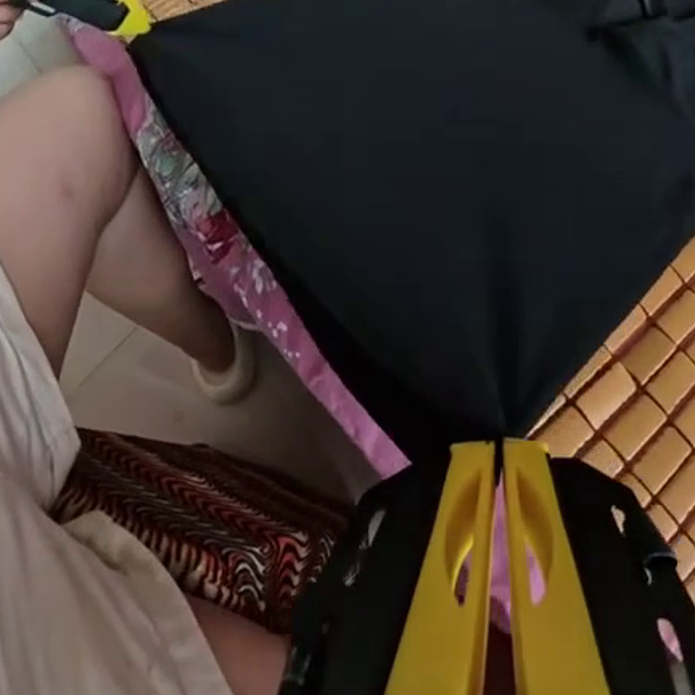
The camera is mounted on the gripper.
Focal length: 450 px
Measured from the camera, point (238, 662) is 18cm away.
As the crow flies, point (238, 662) to point (140, 341) is 84cm.
Measured from the camera, point (148, 394) is 86cm away.
Between point (205, 205) and point (237, 464), the distance is 39cm.
Comparing how far point (140, 341) and point (205, 205) are from the camera, the nearer is point (205, 205).
Out of point (671, 280) and point (237, 464), closest to the camera is point (671, 280).
